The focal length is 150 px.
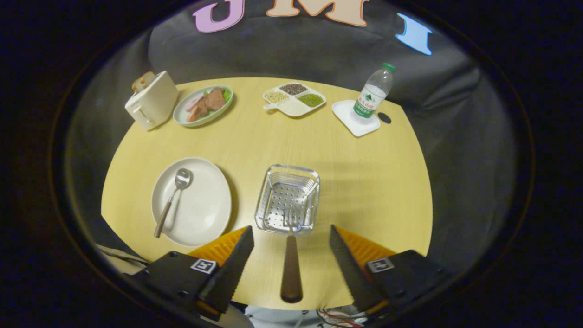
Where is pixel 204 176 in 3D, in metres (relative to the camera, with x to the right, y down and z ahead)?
(-0.193, 0.029, 0.300)

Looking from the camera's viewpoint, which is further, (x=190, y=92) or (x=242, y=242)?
(x=190, y=92)

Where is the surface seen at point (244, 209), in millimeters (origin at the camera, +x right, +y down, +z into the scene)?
(-95, 105, 284)

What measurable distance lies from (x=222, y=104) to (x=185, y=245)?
0.430m

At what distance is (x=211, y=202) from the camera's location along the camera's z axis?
0.903 ft

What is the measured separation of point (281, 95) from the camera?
1.391ft

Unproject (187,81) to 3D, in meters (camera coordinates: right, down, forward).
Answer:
(-0.579, -0.533, 0.570)

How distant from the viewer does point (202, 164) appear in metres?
0.300

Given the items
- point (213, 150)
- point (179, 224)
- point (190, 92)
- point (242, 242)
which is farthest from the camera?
point (190, 92)

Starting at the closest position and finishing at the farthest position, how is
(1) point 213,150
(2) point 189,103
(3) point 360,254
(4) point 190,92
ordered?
(3) point 360,254, (1) point 213,150, (2) point 189,103, (4) point 190,92

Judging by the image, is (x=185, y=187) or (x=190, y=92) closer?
(x=185, y=187)

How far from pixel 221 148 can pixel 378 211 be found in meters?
0.418

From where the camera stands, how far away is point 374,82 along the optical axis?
0.861ft

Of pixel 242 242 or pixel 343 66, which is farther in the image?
pixel 343 66

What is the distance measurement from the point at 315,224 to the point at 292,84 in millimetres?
490

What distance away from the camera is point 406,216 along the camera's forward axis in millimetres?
286

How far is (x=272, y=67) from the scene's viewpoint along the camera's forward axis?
512 millimetres

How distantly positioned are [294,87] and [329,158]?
0.308 m

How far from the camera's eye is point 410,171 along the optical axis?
341 mm

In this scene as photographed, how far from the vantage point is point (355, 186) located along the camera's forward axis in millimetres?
320

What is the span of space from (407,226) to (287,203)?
0.321 meters

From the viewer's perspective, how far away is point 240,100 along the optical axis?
0.434m

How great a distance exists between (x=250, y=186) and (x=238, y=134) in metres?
0.165
